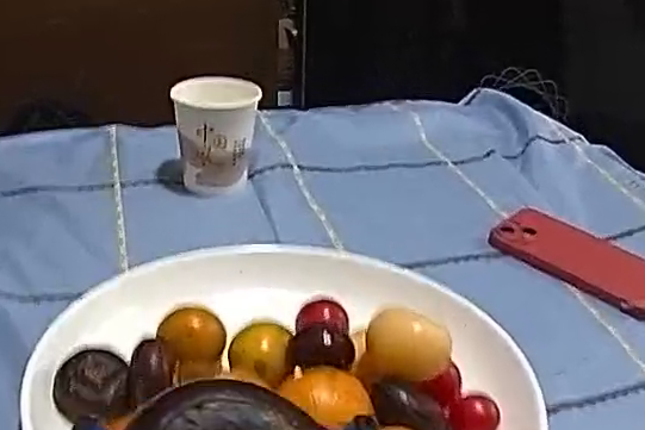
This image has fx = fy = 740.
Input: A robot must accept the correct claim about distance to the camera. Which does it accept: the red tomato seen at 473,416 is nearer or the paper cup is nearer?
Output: the red tomato is nearer
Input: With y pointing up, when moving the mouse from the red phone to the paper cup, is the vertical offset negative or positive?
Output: positive
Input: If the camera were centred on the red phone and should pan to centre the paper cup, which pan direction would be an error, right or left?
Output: right
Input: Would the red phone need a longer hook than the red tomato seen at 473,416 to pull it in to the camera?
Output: yes
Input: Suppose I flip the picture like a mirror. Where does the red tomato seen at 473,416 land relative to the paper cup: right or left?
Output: left
